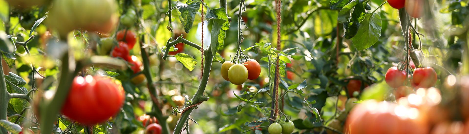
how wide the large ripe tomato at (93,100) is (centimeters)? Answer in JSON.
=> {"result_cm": 9.1}
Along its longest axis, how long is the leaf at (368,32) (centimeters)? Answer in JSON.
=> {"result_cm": 9.4}
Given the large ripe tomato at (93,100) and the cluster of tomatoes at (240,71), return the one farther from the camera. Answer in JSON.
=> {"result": "cluster of tomatoes"}
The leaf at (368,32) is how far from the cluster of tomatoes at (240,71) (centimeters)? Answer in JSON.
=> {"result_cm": 30.9}
